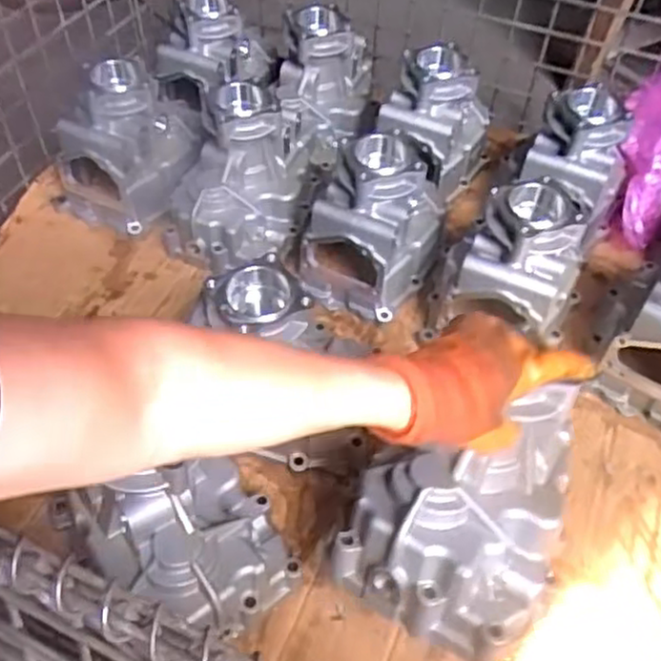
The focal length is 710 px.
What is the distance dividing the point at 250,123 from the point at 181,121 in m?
0.199

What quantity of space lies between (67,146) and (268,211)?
0.286m

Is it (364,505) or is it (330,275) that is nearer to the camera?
(364,505)

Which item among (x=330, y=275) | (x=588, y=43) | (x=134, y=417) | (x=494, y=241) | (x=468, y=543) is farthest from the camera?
(x=588, y=43)

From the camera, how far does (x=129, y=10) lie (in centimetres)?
108.1

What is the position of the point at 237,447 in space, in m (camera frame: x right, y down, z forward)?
(-0.054, 0.069, 0.417)

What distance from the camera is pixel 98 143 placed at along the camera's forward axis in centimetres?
93.6

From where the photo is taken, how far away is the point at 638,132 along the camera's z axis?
102.9cm

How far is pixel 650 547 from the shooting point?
770 mm

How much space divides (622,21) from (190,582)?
0.955 meters

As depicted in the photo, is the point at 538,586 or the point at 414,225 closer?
the point at 538,586

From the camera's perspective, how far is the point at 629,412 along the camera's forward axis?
2.890 feet

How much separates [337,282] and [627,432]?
0.405 metres

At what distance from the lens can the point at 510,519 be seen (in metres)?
0.608

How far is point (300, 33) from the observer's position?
105.0 centimetres

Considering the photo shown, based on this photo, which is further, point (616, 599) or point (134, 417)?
point (616, 599)

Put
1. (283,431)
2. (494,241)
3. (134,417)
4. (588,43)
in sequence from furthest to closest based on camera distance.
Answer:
(588,43)
(494,241)
(283,431)
(134,417)

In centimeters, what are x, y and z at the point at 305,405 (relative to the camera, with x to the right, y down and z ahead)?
(-1.5, 4.5, 42.3)

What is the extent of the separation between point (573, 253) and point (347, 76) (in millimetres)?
465

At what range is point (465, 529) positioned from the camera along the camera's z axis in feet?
1.882

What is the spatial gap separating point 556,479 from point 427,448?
0.424 ft

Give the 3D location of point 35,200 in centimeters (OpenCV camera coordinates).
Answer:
(-43.1, -19.0, 102.4)

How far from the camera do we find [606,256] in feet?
3.445
